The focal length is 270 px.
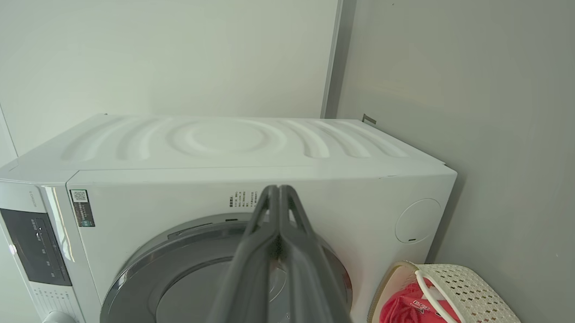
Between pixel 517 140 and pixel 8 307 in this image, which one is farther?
pixel 8 307

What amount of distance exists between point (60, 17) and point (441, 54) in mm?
963

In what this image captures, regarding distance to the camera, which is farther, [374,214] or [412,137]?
[412,137]

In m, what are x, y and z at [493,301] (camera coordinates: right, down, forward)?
(0.332, 0.225, 0.425)

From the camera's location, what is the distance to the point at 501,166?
1.549 feet

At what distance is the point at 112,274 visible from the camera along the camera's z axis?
0.394 meters

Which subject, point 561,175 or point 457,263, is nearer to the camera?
point 561,175

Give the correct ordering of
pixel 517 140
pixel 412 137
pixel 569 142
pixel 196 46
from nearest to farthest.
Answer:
1. pixel 569 142
2. pixel 517 140
3. pixel 412 137
4. pixel 196 46

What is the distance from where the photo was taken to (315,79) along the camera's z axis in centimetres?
96.3

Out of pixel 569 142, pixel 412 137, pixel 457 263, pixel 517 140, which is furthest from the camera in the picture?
pixel 412 137

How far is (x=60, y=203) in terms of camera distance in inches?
13.66

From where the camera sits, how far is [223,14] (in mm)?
820

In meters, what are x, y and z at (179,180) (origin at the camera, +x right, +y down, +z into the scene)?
(-0.160, 0.027, 0.388)

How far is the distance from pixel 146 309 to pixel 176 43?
72.3cm

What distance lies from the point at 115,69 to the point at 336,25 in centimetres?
69.6

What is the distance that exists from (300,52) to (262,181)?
64.8 centimetres

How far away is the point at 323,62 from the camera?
950 mm

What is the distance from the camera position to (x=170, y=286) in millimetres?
439

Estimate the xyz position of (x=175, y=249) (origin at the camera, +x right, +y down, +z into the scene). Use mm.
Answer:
(-164, 128, 372)

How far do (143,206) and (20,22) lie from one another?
2.441 ft

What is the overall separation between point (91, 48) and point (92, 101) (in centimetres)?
15.0

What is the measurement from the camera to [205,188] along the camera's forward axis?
0.393 meters

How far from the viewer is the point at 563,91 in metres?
0.395
